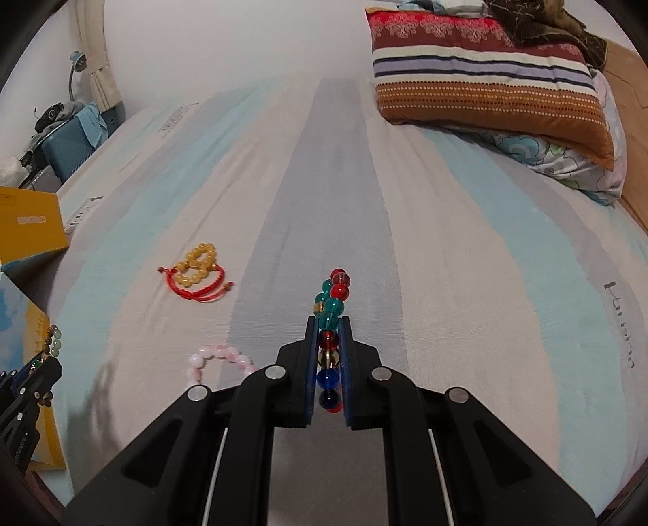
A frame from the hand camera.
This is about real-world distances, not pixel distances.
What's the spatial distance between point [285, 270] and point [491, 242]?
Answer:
Around 0.245 m
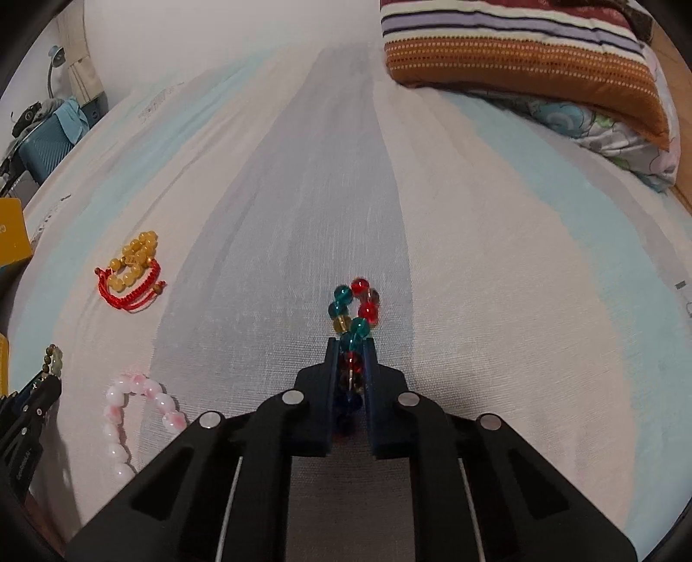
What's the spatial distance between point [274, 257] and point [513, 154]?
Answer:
Around 0.304 m
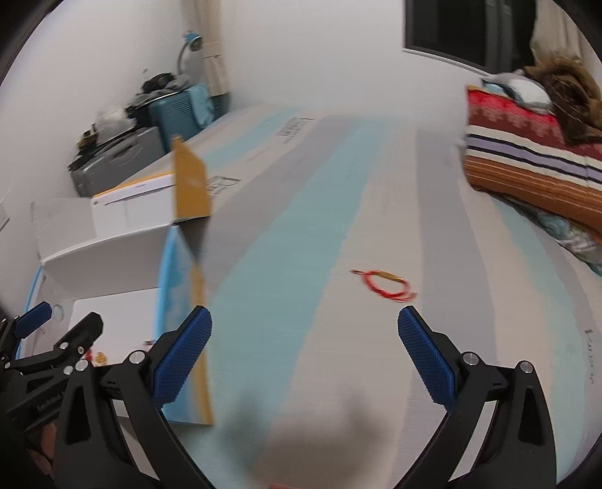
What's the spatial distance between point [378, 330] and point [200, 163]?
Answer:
Around 0.429 m
